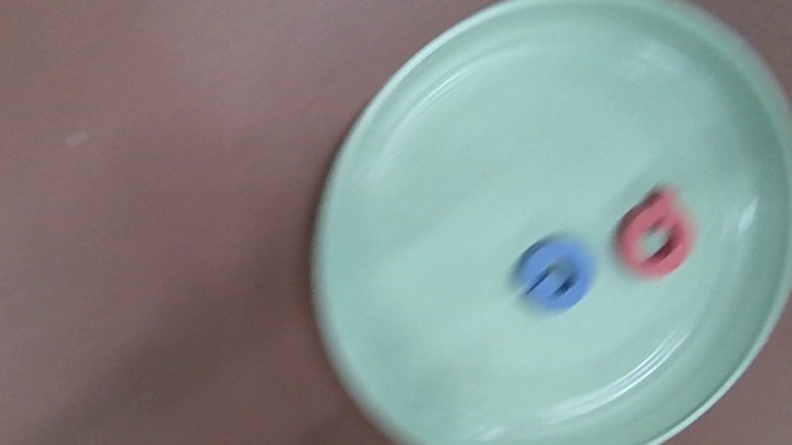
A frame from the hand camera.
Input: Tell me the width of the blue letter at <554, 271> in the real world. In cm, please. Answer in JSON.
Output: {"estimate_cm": 3.3}
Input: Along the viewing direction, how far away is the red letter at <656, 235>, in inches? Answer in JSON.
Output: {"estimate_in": 10.3}
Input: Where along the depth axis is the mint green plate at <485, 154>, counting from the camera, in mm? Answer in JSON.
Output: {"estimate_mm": 246}
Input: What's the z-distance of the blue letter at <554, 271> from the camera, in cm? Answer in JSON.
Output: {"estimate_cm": 25.8}
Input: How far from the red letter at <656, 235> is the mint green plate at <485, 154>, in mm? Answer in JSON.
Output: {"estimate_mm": 85}
